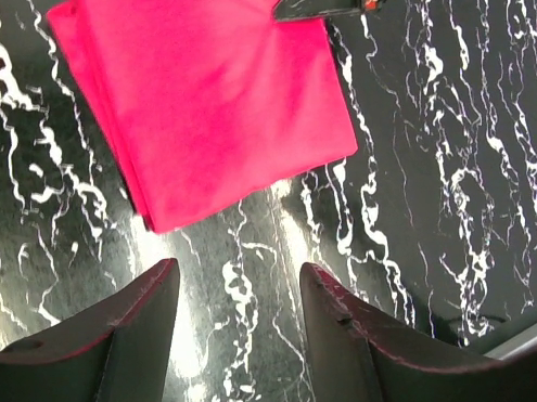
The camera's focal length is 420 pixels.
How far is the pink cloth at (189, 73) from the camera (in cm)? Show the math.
True size ≈ 22.2 cm
Opposite edges: (95, 115), (314, 19)
Size in the image = √((314 − 95)² + (115 − 19)²) = 239 px
Depth = focal length × true size / size in the image = 420 × 22.2 / 239 = 39.0 cm
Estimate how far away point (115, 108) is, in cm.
33.4
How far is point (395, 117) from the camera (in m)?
0.474
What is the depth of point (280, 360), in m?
0.424
